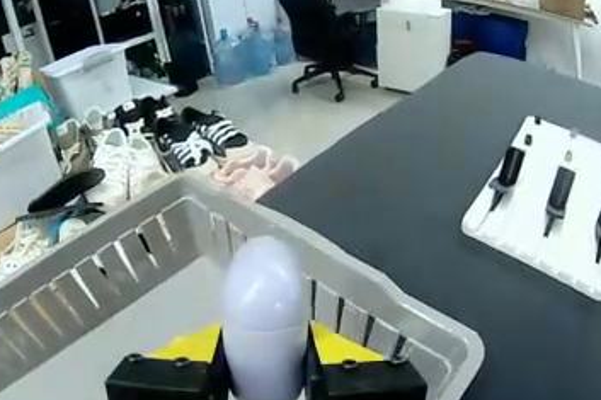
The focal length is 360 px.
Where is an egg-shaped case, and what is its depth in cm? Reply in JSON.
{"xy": [266, 325], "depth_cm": 8.3}
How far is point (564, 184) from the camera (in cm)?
26.0
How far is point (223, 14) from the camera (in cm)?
303.6
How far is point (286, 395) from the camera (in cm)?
9.2
